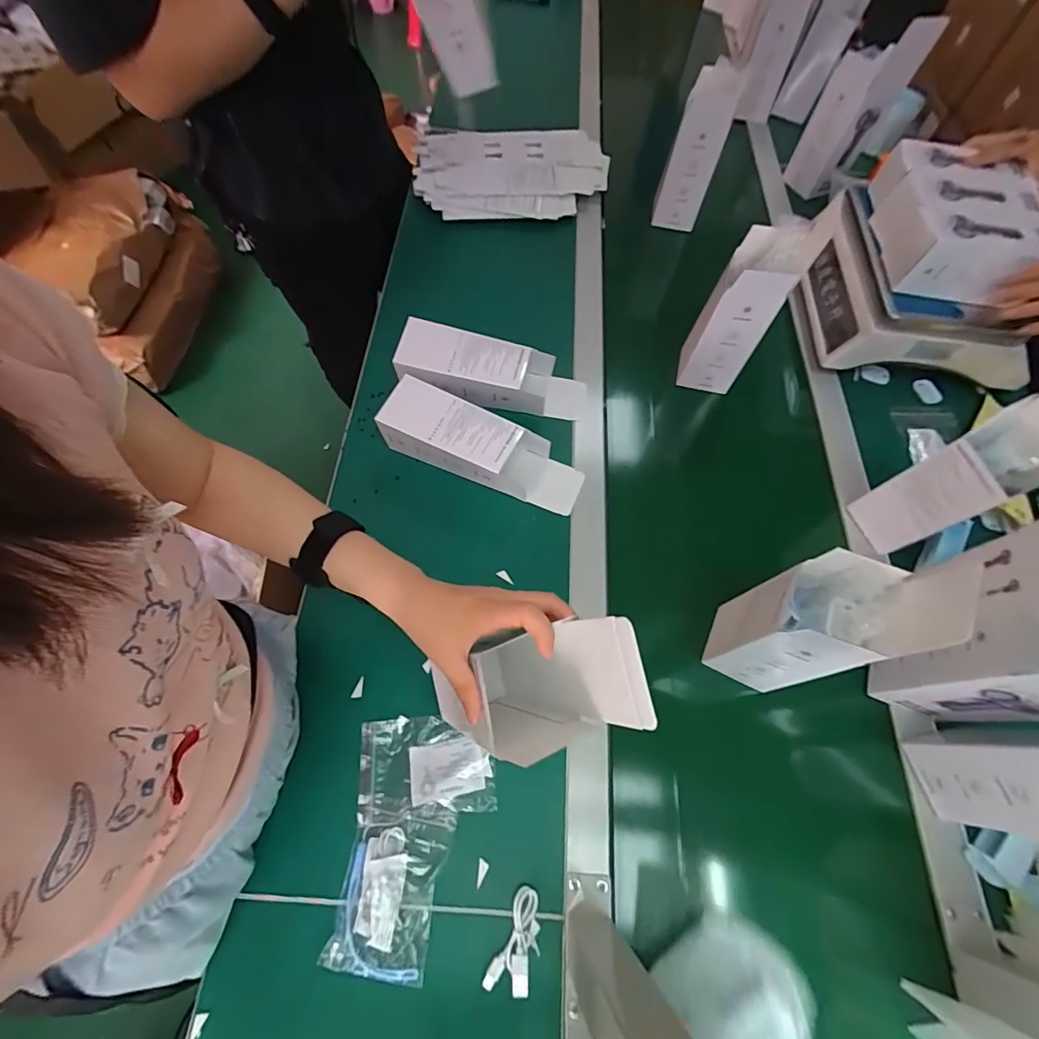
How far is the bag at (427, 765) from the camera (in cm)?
46.6
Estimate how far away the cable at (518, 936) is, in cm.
41.3
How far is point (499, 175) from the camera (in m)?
0.818
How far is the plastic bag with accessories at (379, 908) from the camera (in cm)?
42.2
